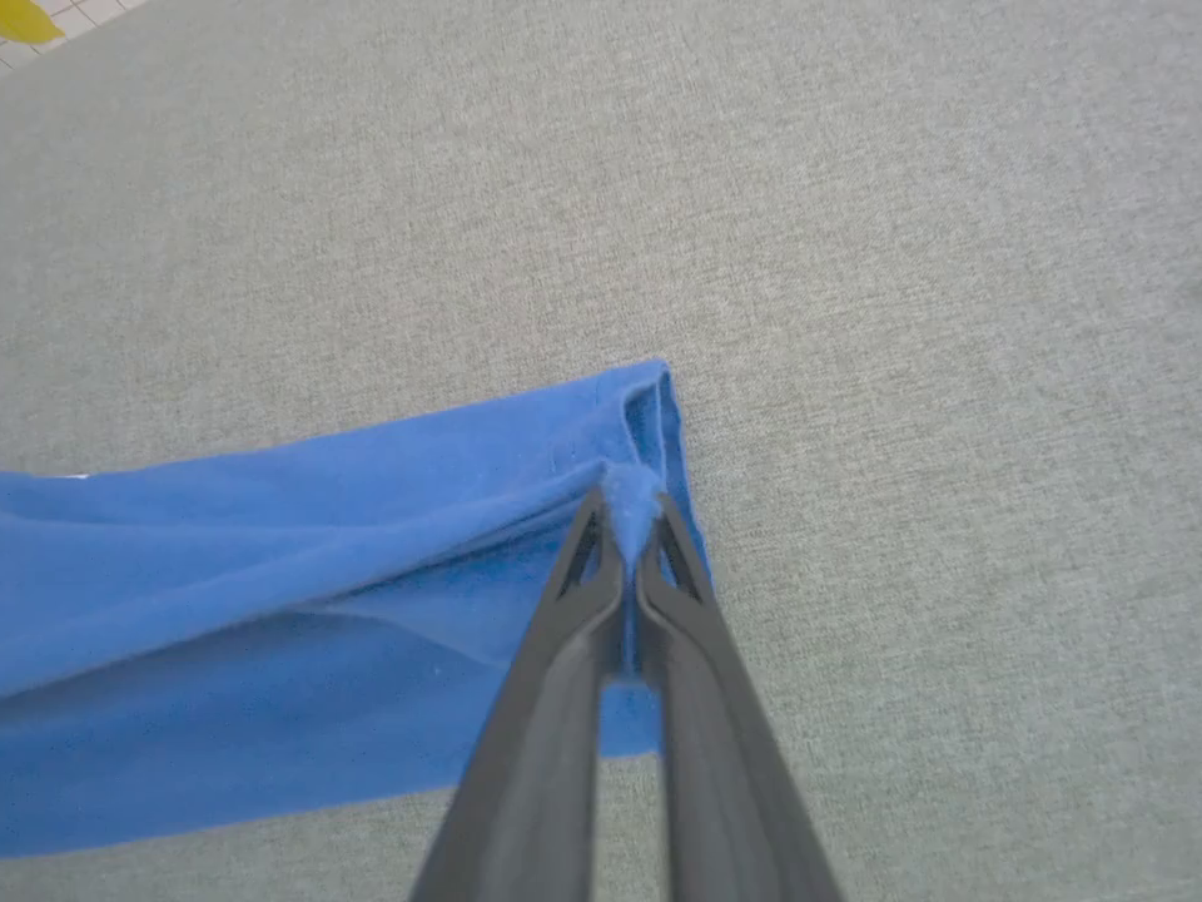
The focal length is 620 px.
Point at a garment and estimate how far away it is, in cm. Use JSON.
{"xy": [180, 647], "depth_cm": 16.8}
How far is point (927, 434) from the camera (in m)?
0.16
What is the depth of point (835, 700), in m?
0.15
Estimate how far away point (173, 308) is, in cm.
22.8
